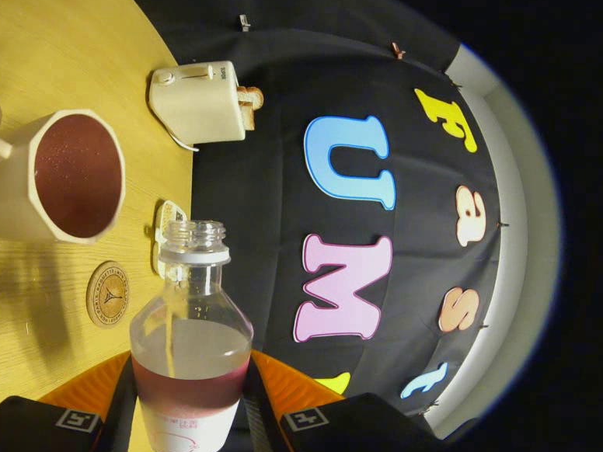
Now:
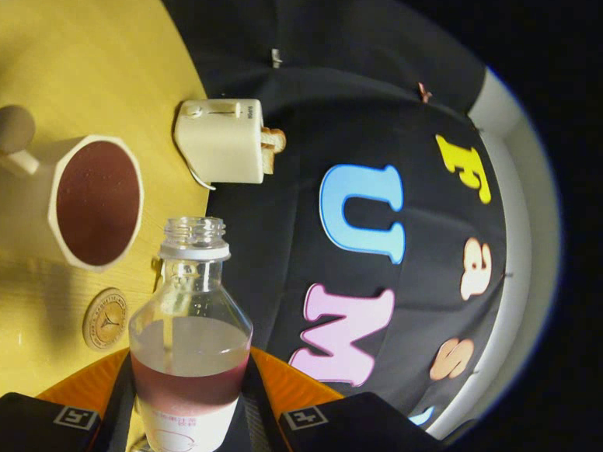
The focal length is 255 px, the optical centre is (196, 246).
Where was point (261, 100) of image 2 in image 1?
[233, 61]
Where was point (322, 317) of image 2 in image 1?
[322, 267]
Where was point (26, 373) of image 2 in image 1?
[35, 362]
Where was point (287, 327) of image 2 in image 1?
[288, 281]
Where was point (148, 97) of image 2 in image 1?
[115, 68]
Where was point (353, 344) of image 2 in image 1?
[356, 294]
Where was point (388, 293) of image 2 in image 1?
[385, 240]
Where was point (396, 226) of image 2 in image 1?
[385, 173]
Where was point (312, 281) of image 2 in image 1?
[307, 231]
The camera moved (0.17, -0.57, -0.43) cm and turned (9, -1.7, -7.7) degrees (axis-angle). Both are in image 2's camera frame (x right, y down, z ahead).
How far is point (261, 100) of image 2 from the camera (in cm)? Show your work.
In image 1: (233, 61)
Lens distortion: too large to triangulate
Depth: about 80.0 cm
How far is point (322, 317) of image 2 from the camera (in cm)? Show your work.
In image 1: (322, 267)
Lens distortion: too large to triangulate
Depth: about 61.2 cm
